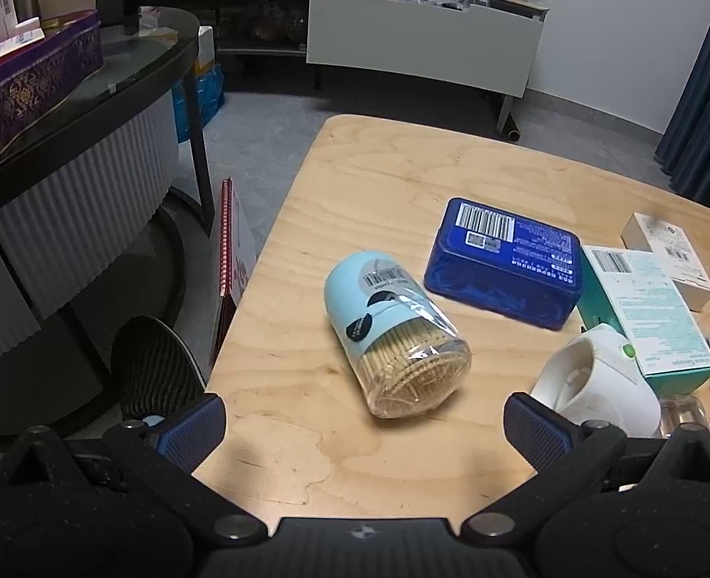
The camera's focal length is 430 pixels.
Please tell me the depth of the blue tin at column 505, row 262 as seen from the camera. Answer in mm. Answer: The blue tin at column 505, row 262 appears at a camera distance of 230 millimetres.
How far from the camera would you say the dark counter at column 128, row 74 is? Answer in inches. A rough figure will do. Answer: The dark counter at column 128, row 74 is at a depth of 13 inches.
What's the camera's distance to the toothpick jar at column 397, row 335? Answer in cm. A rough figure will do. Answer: Looking through the camera, the toothpick jar at column 397, row 335 is about 18 centimetres away.
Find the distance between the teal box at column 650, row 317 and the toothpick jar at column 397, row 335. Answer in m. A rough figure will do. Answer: distance from the teal box at column 650, row 317 to the toothpick jar at column 397, row 335 is roughly 0.16 metres
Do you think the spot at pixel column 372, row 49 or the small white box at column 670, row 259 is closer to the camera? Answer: Comparing the spot at pixel column 372, row 49 with the small white box at column 670, row 259, the nearer to the camera is the small white box at column 670, row 259.
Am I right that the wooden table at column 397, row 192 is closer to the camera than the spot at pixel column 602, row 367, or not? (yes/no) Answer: No
